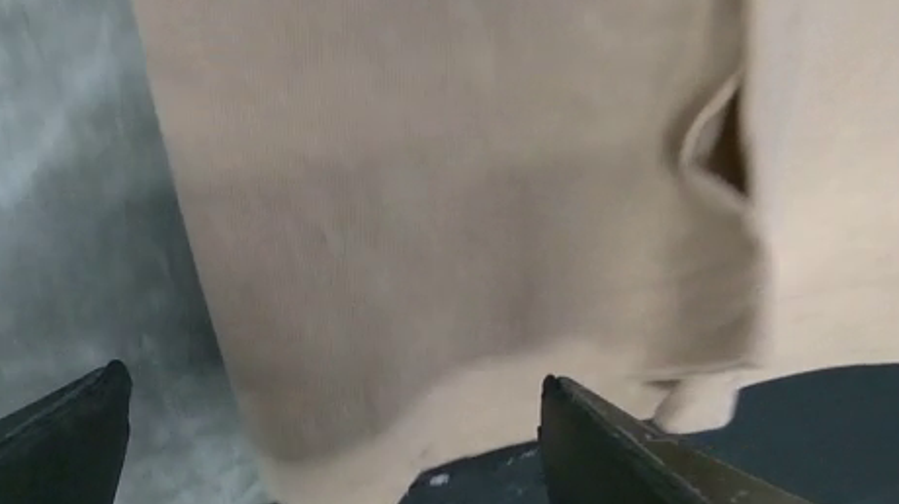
distance camera to the tan cloth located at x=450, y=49 (inches): 6
L/R of the tan cloth w.r.t. gripper: right
